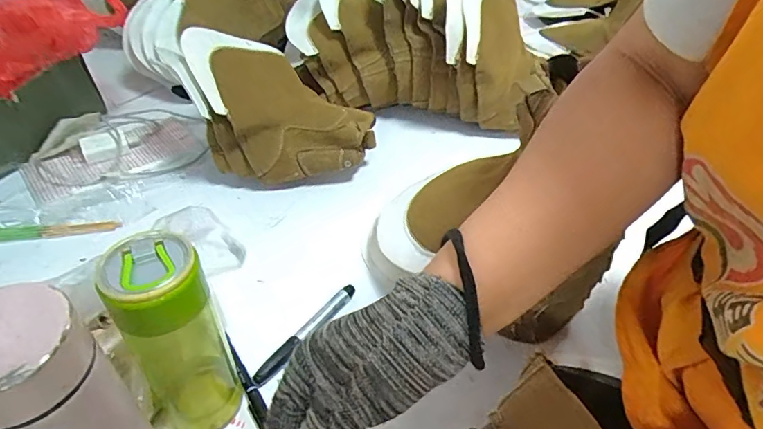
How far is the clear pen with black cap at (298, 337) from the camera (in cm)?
49.3
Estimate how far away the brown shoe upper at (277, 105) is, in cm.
67.2
